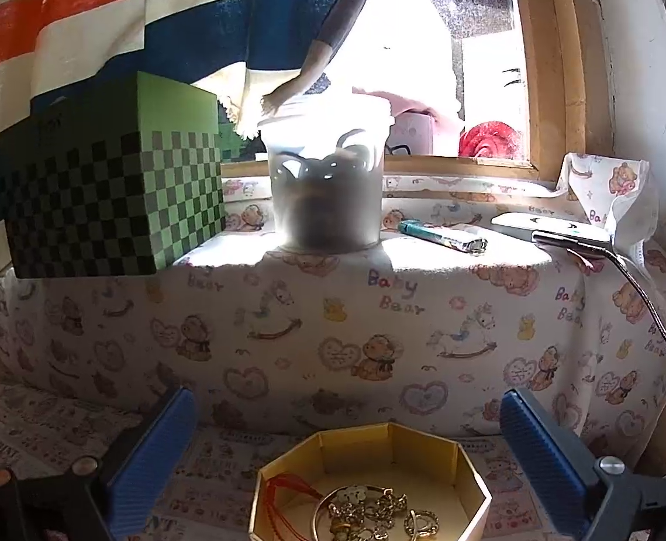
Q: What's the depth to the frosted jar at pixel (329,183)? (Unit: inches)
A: Depth: 8.7 inches.
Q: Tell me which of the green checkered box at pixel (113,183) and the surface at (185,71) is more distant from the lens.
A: The surface at (185,71) is more distant.
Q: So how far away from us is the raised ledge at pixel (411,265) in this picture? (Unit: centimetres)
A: The depth is 21.7 centimetres.
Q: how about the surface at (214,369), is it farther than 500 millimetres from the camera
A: No.
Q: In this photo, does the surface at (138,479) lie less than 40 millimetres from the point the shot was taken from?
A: No.
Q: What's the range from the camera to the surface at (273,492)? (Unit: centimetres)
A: Roughly 17.4 centimetres from the viewpoint.
